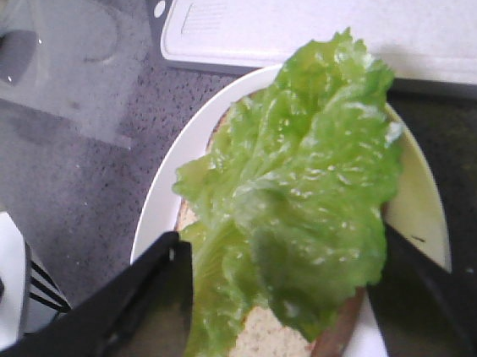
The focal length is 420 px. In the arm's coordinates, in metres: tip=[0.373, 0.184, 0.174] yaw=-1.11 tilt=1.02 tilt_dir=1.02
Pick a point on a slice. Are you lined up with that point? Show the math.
Slice: at (263, 336)
Where the gripper would land if it went straight down: (278, 258)
Gap right in the image ≈ -0.045 m
Gap up in the image ≈ -0.018 m
Image right, in the arm's axes = (cos(yaw), sin(yaw)) = (cos(-1.11), sin(-1.11)) = (0.445, -0.896)
Image up, in the arm's axes = (-sin(yaw), cos(yaw)) = (0.896, 0.445)
Move = gap right · image right + gap up · image up = -0.045 · (0.445, -0.896) + (-0.018) · (0.896, 0.445) = (-0.036, 0.032) m
Target = tip + move = (0.373, 0.184) + (-0.036, 0.032) = (0.337, 0.216) m
Length of the move = √((-0.036)² + 0.032²) = 0.048 m
Lined up (within 0.02 m)? 0.048 ≥ 0.02, so no
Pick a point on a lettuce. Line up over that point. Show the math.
Lettuce: at (304, 181)
Where the gripper would land if it went straight down: (278, 258)
Gap right in the image ≈ 0.008 m
Gap up in the image ≈ 0.021 m
Image right, in the arm's axes = (cos(yaw), sin(yaw)) = (cos(-1.11), sin(-1.11)) = (0.445, -0.896)
Image up, in the arm's axes = (-sin(yaw), cos(yaw)) = (0.896, 0.445)
Move = gap right · image right + gap up · image up = 0.008 · (0.445, -0.896) + 0.021 · (0.896, 0.445) = (0.022, 0.002) m
Target = tip + move = (0.373, 0.184) + (0.022, 0.002) = (0.395, 0.186) m
Length of the move = √(0.022² + 0.002²) = 0.022 m
Lined up already (within 0.02 m)? 0.022 ≥ 0.02, so no
